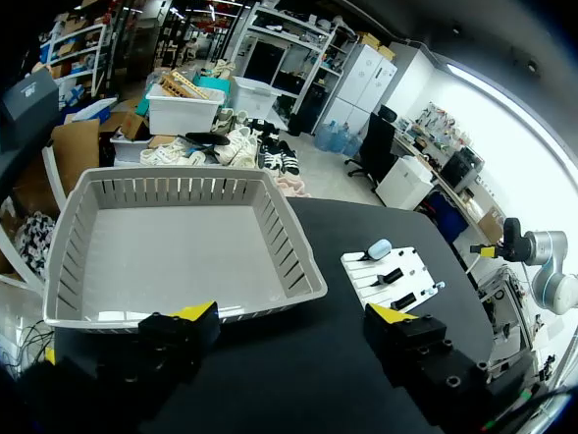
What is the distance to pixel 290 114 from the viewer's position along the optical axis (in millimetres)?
3047

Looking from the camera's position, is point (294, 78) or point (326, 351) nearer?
point (326, 351)

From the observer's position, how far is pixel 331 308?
0.31 metres

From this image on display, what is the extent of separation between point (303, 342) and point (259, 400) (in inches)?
4.17

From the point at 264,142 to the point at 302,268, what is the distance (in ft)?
2.95

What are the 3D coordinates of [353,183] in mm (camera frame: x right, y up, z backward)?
(853, 455, -2628)

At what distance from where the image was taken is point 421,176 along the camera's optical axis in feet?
6.65

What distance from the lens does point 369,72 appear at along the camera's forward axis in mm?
2566

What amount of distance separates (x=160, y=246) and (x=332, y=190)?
2.11m

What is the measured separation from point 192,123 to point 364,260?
1.01 m

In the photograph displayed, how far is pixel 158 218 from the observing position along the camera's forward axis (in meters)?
0.30

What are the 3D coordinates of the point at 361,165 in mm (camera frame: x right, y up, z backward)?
(1064, 771, -2864)

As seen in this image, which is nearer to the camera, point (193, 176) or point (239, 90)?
point (193, 176)

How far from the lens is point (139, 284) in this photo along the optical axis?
0.22 metres

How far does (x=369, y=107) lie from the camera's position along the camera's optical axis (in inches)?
122.09

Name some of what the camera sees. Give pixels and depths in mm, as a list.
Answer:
- grey slatted plastic basket (289,227): 302 mm

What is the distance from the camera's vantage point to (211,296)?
25.4 cm
